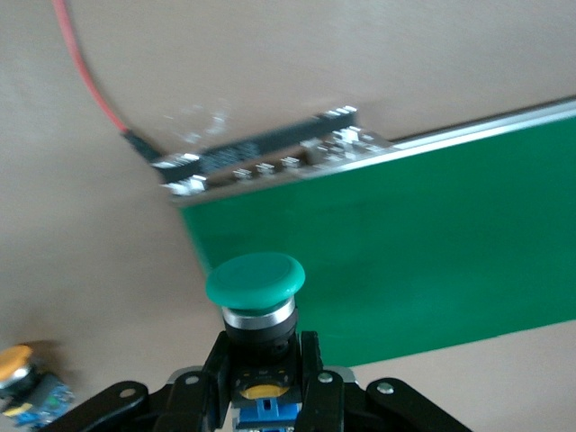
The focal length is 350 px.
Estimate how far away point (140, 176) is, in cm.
26.6
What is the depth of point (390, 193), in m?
0.204
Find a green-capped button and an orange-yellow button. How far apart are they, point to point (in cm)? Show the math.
Green-capped button: at (253, 281), depth ~ 13.0 cm
Orange-yellow button: at (14, 357), depth ~ 31.0 cm
Difference across the image ~ 25.4 cm
Depth difference = 31.0 - 13.0 = 18.0 cm
Straight-line distance = sqrt(difference across the image**2 + depth difference**2) = sqrt(25.4**2 + 18.0**2) = 31.1 cm
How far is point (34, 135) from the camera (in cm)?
25.0
